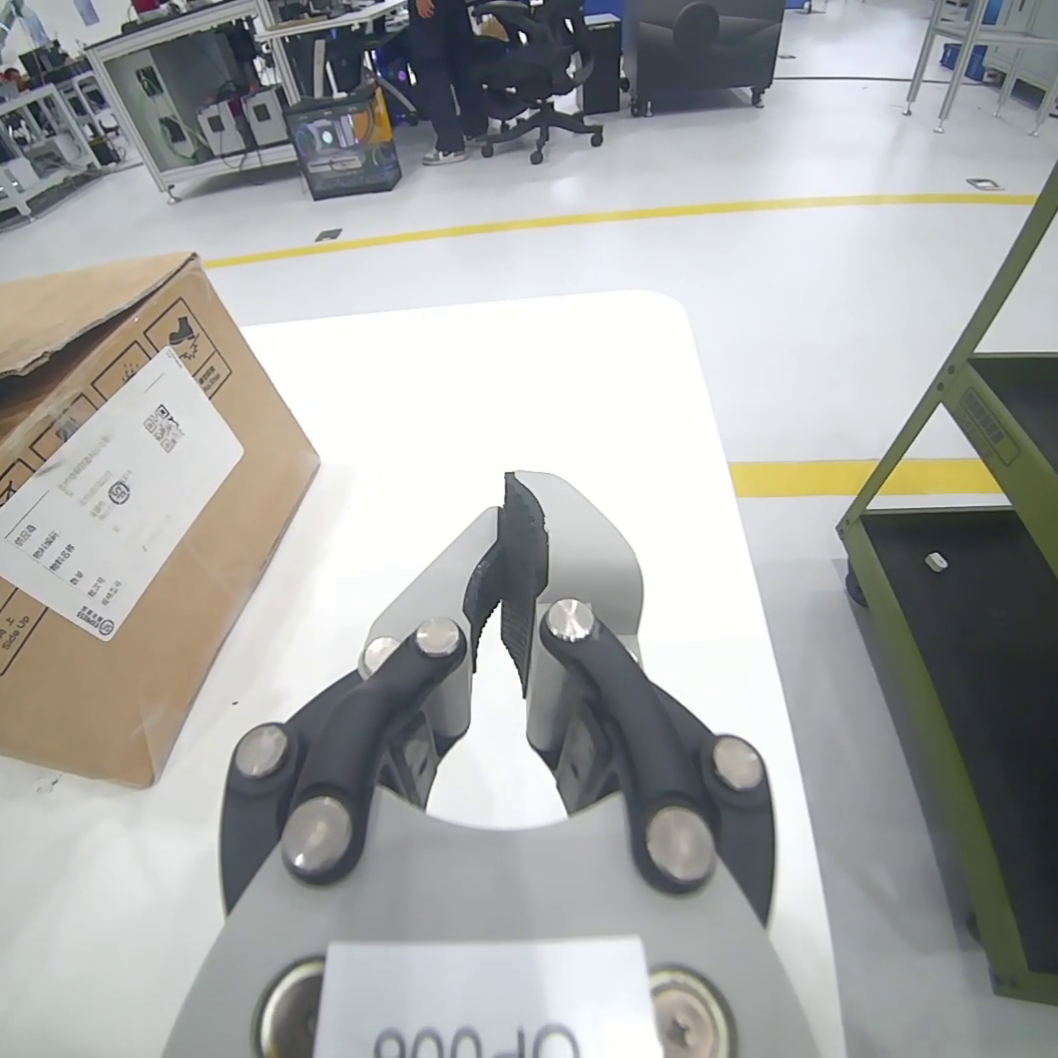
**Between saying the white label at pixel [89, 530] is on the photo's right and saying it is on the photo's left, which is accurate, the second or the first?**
The second

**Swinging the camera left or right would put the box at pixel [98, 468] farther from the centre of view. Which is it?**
Right

